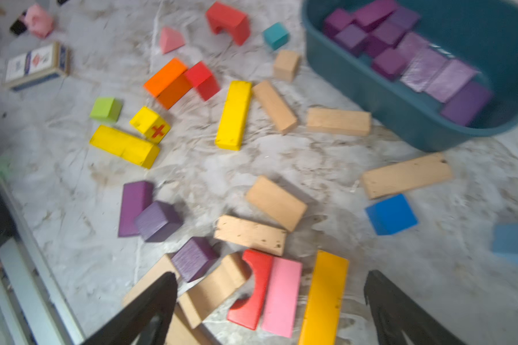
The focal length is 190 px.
<question>To slide the purple bar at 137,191 to the nearest side edge of the photo, which way should it move, right or left?</question>
<answer>left</answer>
<question>Suppose a check flags an error unless the small matte purple wooden cube at 158,222 sits right of the gripper from the camera's view. Would the check pass?</question>
<answer>no</answer>
<question>If the image were rotated by four quarter turns, would the dark teal storage bin at 490,32 sit on the right or left?</question>
<answer>right</answer>
